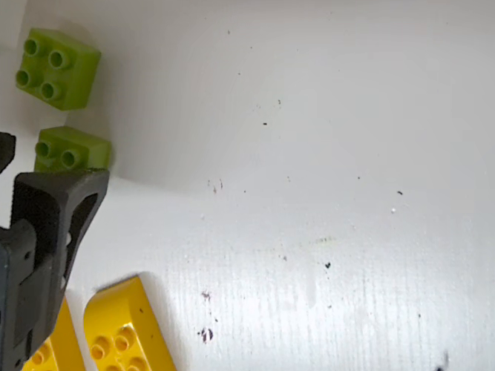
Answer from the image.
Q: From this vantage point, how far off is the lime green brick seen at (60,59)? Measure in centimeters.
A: Depth: 25.7 cm.
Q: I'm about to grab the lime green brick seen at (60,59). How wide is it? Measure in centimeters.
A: About 3.8 cm across.
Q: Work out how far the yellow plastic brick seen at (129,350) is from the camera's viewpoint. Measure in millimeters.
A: Roughly 264 mm from the viewpoint.
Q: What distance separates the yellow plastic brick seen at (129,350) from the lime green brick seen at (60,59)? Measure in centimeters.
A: 14.7 cm or so.
